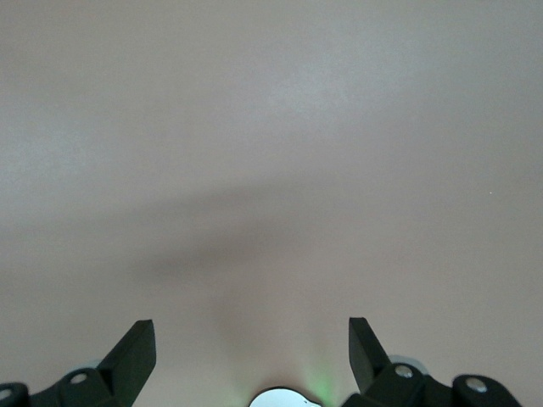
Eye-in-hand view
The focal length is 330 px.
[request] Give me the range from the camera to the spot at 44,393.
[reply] 10.6 centimeters.
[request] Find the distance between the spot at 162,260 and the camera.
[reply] 65.0 centimeters.
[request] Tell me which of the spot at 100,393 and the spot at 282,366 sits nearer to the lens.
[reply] The spot at 100,393.
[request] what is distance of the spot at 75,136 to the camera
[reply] 60.4 centimeters.
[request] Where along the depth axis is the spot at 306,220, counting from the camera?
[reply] 62.6 centimeters.
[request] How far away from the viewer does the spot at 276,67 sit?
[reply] 56.9 centimeters.
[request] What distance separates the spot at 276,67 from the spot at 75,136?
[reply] 39.1 centimeters.
